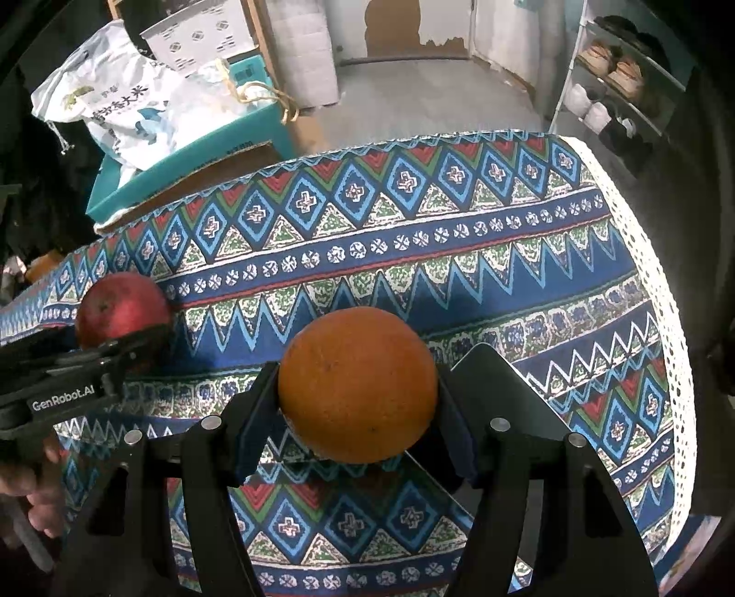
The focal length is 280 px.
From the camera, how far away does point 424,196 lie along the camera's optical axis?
181 mm

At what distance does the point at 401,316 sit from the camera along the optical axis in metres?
0.17

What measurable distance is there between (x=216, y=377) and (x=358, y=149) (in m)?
0.19

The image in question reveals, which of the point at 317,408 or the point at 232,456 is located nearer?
the point at 232,456

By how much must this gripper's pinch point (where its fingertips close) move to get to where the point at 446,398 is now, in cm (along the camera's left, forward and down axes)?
(-3.1, -3.7, -0.1)

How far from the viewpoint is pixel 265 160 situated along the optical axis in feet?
1.20

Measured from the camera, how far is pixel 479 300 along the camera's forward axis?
16.1 centimetres

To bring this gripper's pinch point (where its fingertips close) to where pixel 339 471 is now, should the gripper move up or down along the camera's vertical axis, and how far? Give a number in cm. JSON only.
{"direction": "down", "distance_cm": 6.0}

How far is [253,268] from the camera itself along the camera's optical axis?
0.591 feet

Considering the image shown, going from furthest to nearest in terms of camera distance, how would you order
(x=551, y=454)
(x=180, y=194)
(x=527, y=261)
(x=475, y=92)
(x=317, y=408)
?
(x=475, y=92) > (x=180, y=194) > (x=527, y=261) > (x=317, y=408) > (x=551, y=454)

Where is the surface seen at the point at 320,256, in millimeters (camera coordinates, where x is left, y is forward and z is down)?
(22, 180, -26)

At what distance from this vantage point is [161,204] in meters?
0.34

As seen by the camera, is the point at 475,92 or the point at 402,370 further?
the point at 475,92

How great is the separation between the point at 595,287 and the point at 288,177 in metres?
0.23

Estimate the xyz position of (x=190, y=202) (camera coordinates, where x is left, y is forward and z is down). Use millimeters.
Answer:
(133, 193, -76)

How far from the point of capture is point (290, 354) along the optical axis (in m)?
0.10

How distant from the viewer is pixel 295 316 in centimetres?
17.2

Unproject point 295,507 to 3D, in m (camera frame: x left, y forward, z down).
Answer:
(0.034, 0.128, 0.121)

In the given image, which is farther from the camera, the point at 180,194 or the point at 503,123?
the point at 503,123

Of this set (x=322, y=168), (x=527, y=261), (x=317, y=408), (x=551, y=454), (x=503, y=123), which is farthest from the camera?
(x=503, y=123)

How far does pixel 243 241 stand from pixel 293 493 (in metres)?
0.17

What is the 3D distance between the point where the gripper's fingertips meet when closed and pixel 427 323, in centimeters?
5.7

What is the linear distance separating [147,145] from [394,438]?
515 mm

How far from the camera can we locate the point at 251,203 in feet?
0.61

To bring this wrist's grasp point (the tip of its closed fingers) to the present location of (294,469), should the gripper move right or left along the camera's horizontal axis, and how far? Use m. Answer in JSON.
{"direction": "left", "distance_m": 0.036}

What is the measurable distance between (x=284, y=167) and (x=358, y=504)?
228 mm

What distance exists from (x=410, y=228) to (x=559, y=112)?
0.90m
